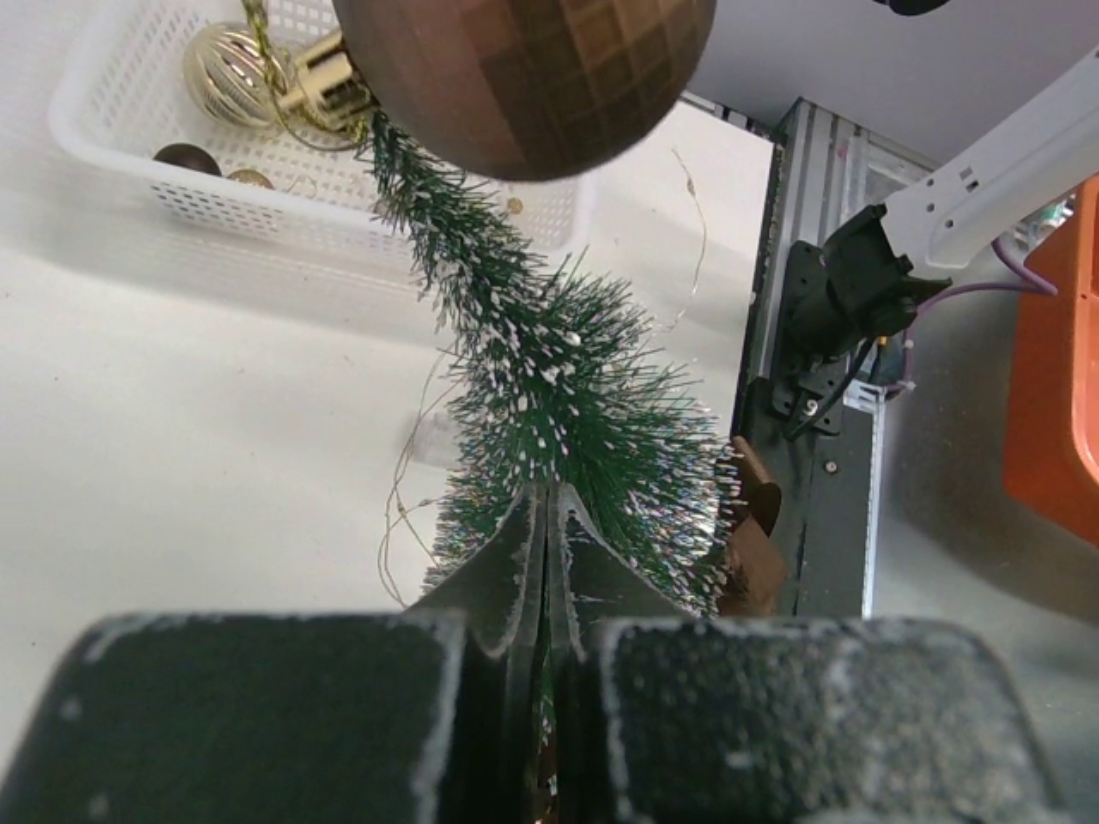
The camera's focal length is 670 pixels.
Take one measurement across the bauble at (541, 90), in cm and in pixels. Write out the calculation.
True span ≈ 3.9 cm
Endpoints: (370, 90), (682, 90)
Span in the image = 682 - 370 = 312 px
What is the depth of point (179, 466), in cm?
44.7
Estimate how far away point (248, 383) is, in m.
0.478
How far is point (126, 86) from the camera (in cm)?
46.1
